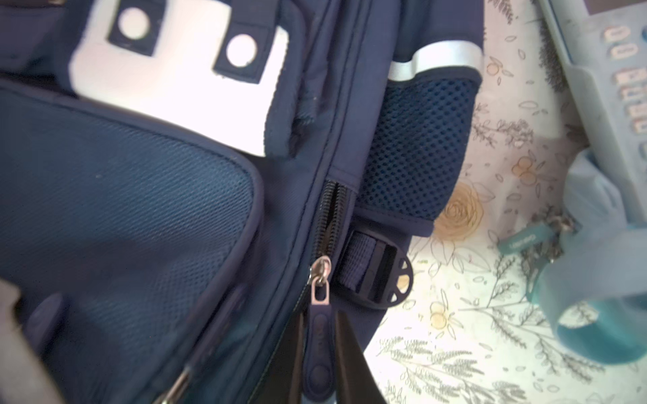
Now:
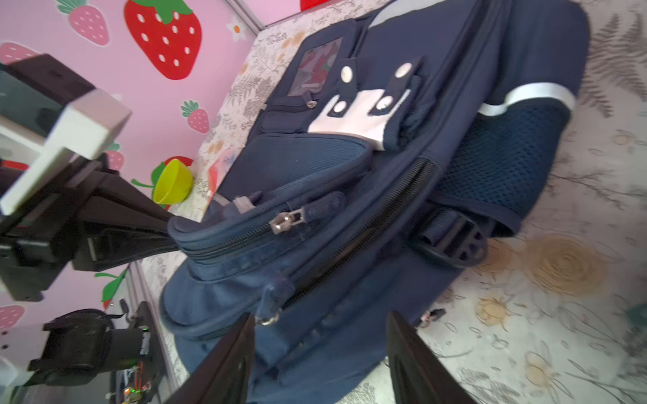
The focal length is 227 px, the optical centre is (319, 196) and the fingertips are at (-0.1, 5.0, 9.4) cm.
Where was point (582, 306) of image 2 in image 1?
[468, 248]
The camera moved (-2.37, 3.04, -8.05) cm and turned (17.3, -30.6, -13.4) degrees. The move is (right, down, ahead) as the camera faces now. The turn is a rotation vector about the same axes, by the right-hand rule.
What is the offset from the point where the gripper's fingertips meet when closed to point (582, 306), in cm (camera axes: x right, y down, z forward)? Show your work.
In image 1: (468, 248)
Lens distortion: small
Corrected for the turn = (468, 248) rotated by (-17.3, 30.6, 13.4) degrees = (829, 545)
Disparity in x = 829 - 582 = 247 px
Pixels from centre = 829 - 319 = 510 px
Depth = (focal length × move right - pixels from centre × move ahead) / disparity = (227 × (-2.37) - 510 × (-8.05)) / 247 = (-537.99 - (-4105.5)) / 247 = 3567.51 / 247 = 14.4 cm
Right of the camera ≈ 16.8 cm
Down from the camera ≈ 6.6 cm
From the fingertips = (right, down, depth) - fingertips = (16.8, 6.6, 14.4) - (-0.1, 5.0, 9.4) = (16.9, 1.6, 5.0) cm
Would closing now pinch that exact spot? no
